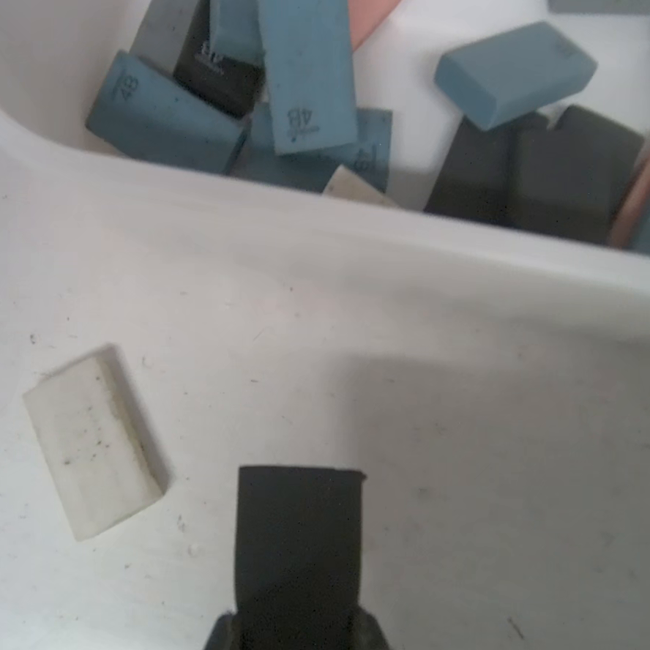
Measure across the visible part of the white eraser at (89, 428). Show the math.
Actual size ~ 4.6 cm
Edge pixels: (64, 366), (126, 518)
Size in pixels = sqrt((126 - 64)**2 + (518 - 366)**2) = 164 px
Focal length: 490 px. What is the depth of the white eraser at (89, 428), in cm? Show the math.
Depth = focal length * actual size / size in pixels = 490 * 4.6 / 164 = 13.7 cm
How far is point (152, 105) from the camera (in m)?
0.152
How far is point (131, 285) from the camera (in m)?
0.163
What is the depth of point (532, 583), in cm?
13.9
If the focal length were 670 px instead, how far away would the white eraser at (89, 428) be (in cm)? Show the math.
Depth = focal length * actual size / size in pixels = 670 * 4.6 / 164 = 18.8 cm
